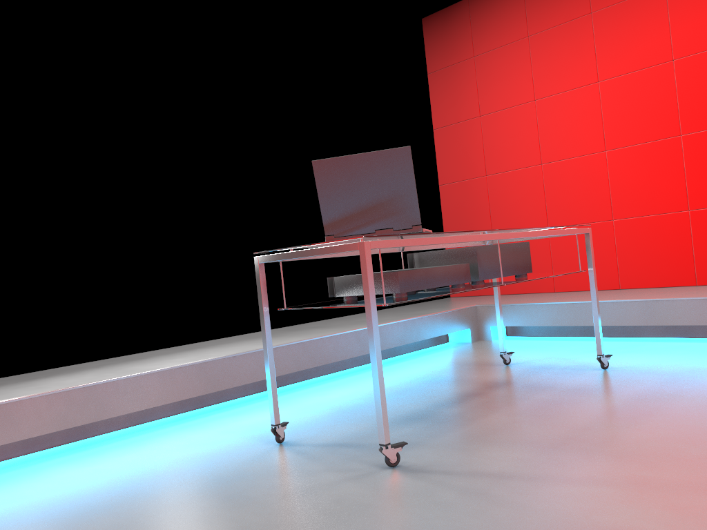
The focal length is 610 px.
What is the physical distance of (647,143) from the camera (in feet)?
13.8

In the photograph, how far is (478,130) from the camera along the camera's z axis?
5.13 m

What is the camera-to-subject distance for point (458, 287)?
240 cm

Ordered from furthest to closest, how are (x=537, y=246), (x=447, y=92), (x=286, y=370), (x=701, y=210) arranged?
(x=447, y=92)
(x=537, y=246)
(x=701, y=210)
(x=286, y=370)

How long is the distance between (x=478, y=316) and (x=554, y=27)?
2.25 meters

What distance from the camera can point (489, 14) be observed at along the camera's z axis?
4.98 meters

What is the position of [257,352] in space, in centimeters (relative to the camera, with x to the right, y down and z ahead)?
(-47, 42, 298)

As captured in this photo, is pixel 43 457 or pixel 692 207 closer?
pixel 43 457

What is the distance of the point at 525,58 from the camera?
15.7 ft

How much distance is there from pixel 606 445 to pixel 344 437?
0.87 m

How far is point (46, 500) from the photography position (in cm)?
183

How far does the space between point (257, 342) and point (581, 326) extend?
2116 mm

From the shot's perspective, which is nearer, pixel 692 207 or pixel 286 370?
pixel 286 370

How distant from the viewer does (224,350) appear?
3112mm

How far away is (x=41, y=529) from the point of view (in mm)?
1606

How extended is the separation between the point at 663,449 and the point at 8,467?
7.26ft

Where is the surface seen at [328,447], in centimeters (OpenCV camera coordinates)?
(-8, 62, 208)

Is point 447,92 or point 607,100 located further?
point 447,92

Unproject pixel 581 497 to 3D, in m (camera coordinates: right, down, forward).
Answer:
(0.54, 0.55, 1.46)

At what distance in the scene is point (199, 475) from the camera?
1928 mm

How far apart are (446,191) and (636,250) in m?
1.70

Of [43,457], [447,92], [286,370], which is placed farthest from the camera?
[447,92]

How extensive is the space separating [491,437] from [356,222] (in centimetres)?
84
